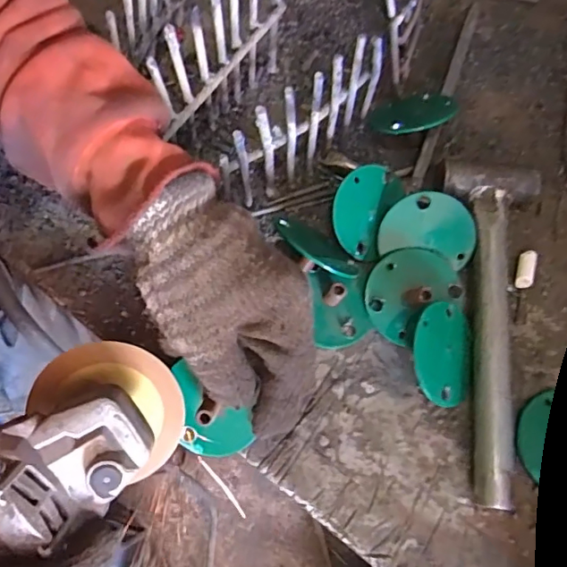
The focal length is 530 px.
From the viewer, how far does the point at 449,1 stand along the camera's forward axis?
18.81 inches

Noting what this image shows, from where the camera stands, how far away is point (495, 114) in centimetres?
44.4

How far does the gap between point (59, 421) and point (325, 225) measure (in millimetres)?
228

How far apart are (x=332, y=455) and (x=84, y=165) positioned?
9.15 inches

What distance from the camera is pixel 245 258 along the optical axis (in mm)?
288

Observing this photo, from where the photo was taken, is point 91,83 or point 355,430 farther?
point 355,430

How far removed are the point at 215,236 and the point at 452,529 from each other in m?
0.231

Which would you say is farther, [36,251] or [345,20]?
[345,20]

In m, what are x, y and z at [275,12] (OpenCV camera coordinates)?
(-0.006, -0.199, 0.387)

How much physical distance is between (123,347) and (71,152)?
12.2 centimetres

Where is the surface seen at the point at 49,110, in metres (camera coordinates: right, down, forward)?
(-0.119, -0.088, 0.268)

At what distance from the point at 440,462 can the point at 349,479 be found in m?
0.061

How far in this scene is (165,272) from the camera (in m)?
0.281

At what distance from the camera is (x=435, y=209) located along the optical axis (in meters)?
0.372

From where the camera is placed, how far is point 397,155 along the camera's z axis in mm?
420

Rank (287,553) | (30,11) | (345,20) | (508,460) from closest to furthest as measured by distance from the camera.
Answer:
(30,11), (508,460), (345,20), (287,553)

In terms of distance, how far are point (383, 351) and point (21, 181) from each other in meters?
0.294

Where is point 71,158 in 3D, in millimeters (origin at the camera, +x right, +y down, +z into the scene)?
(-113, -66, 280)

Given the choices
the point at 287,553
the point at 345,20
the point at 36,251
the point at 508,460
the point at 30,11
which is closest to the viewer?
the point at 30,11

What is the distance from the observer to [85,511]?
284mm

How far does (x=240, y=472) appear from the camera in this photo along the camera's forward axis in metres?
1.114

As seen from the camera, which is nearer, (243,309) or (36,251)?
(243,309)

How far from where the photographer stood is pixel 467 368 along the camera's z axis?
0.358m
